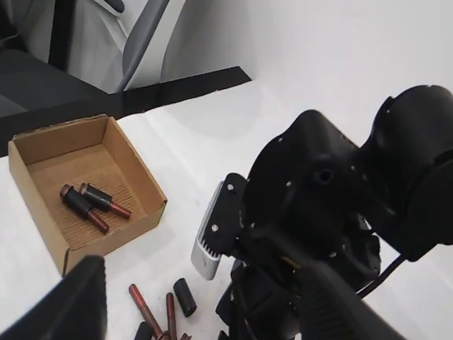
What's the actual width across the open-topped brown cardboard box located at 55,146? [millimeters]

Best guess: 138 millimeters.

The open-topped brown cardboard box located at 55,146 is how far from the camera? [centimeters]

About 47.8 centimeters from the camera.

